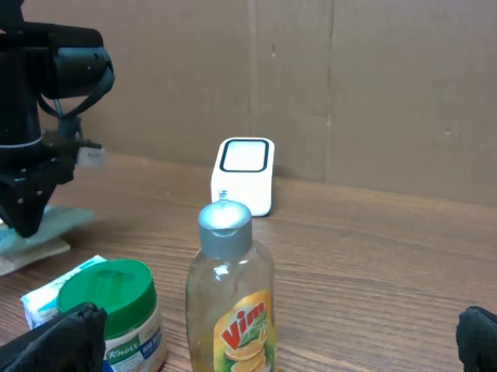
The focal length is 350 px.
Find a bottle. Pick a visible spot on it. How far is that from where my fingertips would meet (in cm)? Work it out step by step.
Where the fingertips would meet: at (289, 322), depth ≈ 9.5 cm
Bottle: at (231, 330), depth ≈ 21.3 cm
Forward = object depth - fingertip depth = 21.3 - 9.5 = 11.8 cm
Right of the fingertips ≈ -3.5 cm
Down from the fingertips ≈ 4.8 cm
Distance = sqrt(forward^2 + right^2 + down^2) = sqrt(11.8^2 + (-3.5)^2 + 4.8^2) = 13.2 cm
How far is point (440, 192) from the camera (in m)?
0.594
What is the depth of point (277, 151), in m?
0.667
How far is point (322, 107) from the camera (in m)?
0.603
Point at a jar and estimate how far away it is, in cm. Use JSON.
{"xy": [113, 285], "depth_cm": 26.2}
